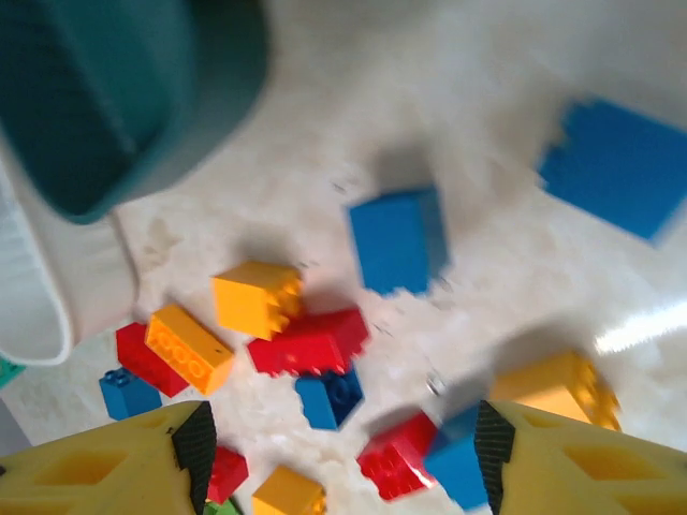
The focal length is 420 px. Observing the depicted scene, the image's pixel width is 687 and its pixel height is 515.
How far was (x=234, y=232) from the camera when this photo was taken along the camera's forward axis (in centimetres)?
26.3

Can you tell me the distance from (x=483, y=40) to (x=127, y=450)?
0.175m

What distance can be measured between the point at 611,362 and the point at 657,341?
0.75 inches

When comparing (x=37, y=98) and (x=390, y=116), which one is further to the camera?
(x=37, y=98)

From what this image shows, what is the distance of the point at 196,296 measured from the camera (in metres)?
0.302

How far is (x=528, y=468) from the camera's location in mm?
69

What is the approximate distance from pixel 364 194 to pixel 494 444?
14.6 cm

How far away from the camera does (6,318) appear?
0.368 metres

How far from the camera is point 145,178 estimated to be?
0.192m

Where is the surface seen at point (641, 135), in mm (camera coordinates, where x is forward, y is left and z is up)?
(123, -87, 37)

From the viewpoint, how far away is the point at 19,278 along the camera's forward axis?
0.380m

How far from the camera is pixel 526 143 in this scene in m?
0.167

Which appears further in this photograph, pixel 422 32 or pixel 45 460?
pixel 422 32

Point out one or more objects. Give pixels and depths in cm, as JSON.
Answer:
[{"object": "scattered bricks", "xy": [311, 341], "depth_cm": 21.5}]

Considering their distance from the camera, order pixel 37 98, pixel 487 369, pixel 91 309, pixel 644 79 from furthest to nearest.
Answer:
pixel 91 309
pixel 37 98
pixel 487 369
pixel 644 79

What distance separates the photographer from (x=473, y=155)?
0.584ft

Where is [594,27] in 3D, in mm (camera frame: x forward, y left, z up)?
(145, -87, 82)

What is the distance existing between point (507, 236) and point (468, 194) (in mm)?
25
